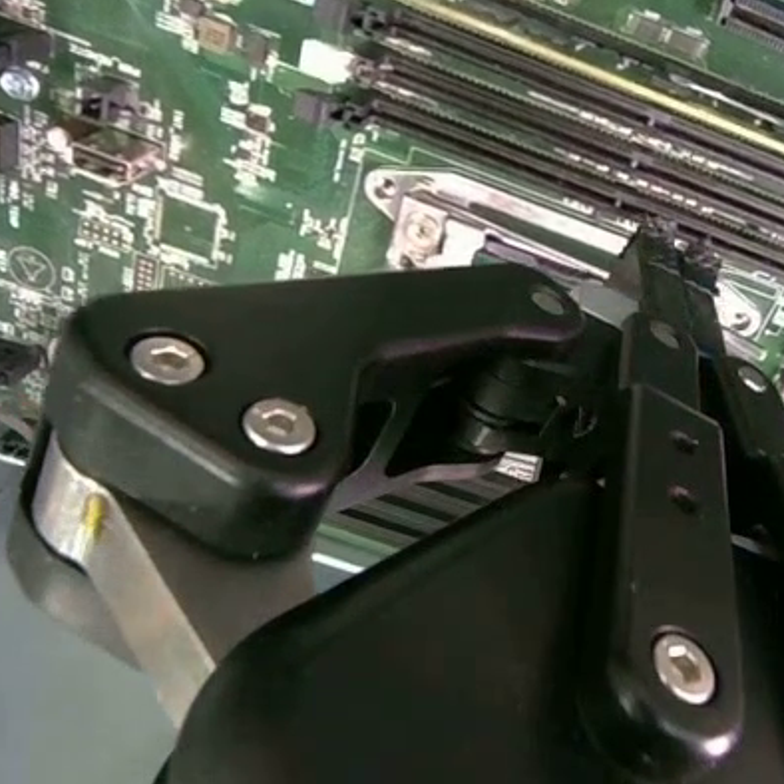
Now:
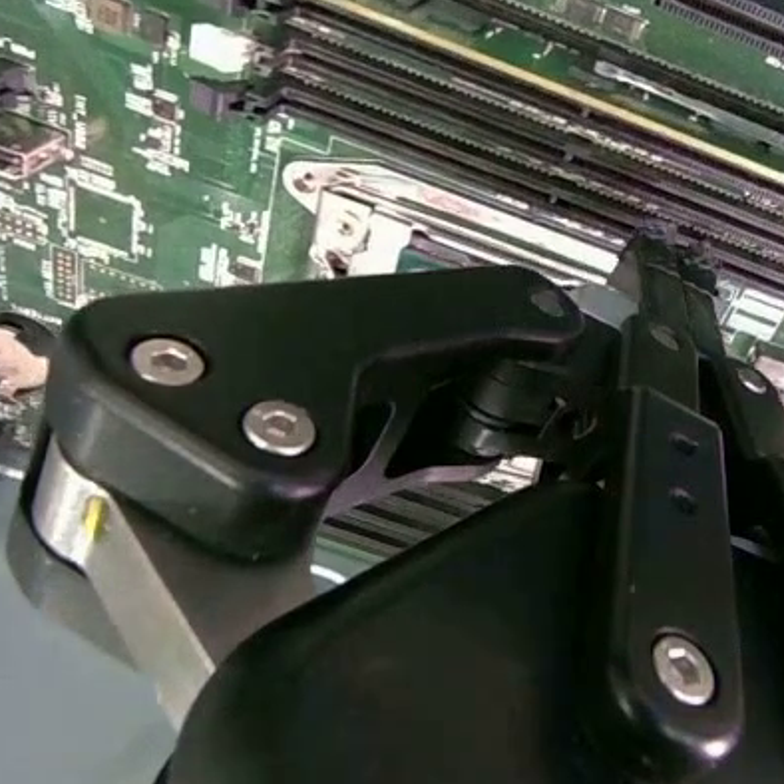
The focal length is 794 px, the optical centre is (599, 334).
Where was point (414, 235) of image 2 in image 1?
[486, 239]
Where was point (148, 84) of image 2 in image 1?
[243, 99]
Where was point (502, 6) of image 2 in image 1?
[579, 27]
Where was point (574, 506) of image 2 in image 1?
on the gripper
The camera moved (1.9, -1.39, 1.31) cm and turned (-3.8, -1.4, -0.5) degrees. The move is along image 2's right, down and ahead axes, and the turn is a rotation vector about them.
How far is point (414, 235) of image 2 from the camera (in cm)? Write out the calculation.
Same point in image 1: (486, 239)
Lens distortion: small
Without the rotation = (486, 239) rotated by (3.8, 1.4, 0.5) degrees = (506, 185)
Parallax in x = 506 - 414 = 92 px
Pixels from centre = 506 - 599 = -93 px
Depth = (focal length * move right - pixels from centre * move ahead) / parallax = (794 * 1.9 - (-93) * 1.31) / 92 = (1508.6 - (-121.83)) / 92 = 1630.43 / 92 = 17.7 cm
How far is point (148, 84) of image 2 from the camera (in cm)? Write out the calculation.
Same point in image 1: (243, 99)
Lens distortion: small
Without the rotation = (243, 99) rotated by (3.8, 1.4, 0.5) degrees = (261, 40)
Parallax in x = 261 - 148 = 113 px
Pixels from centre = 261 - 599 = -338 px
Depth = (focal length * move right - pixels from centre * move ahead) / parallax = (794 * 1.9 - (-338) * 1.31) / 113 = (1508.6 - (-442.78)) / 113 = 1951.38 / 113 = 17.3 cm
